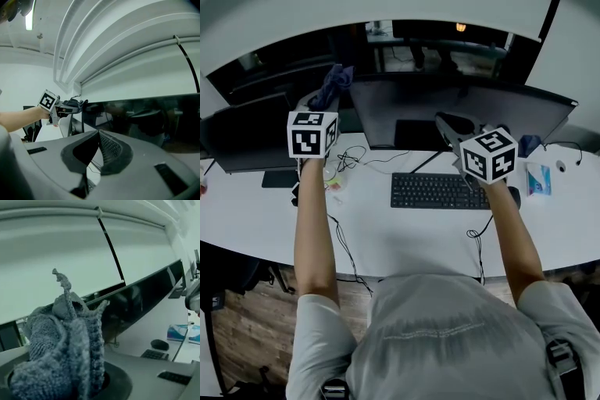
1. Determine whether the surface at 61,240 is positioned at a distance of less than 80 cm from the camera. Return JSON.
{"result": true}
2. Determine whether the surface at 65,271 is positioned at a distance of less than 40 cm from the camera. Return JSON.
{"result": false}
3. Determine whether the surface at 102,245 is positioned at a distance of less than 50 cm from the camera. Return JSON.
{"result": false}
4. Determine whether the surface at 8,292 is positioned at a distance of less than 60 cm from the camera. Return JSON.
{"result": true}
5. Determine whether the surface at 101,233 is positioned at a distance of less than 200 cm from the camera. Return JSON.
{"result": true}
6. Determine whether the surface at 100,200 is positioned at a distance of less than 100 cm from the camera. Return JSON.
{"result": true}
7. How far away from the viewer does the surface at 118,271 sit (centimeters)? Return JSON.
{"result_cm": 84.9}
